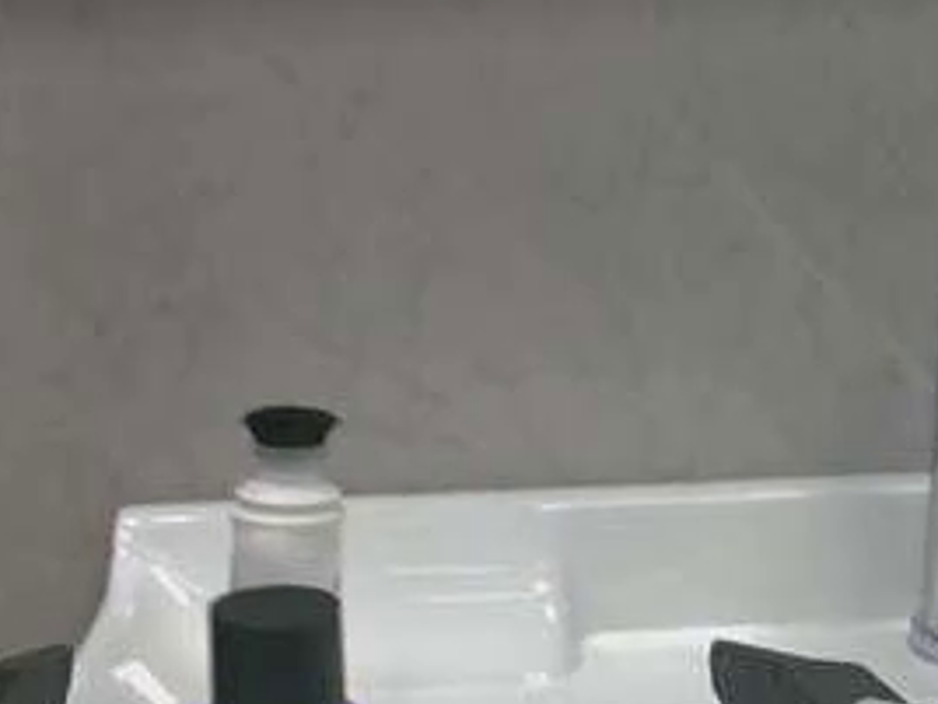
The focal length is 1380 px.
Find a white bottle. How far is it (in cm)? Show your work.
Location: (285, 502)
Opposite edges: (235, 495), (340, 499)
Size in pixels = sqrt((340 - 235)^2 + (499 - 495)^2) = 105 px
Actual size: about 3.5 cm
Distance from the camera = focal length * actual size / size in pixels = 1380 * 3.5 / 105 = 46.0 cm
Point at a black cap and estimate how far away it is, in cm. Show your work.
Location: (274, 635)
Opposite edges: (211, 656), (341, 656)
Size in pixels = 341 - 211 = 130 px
Actual size: about 3.2 cm
Distance from the camera = focal length * actual size / size in pixels = 1380 * 3.2 / 130 = 34.0 cm
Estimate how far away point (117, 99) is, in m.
0.662
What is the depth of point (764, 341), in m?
0.675
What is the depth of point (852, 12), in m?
0.654
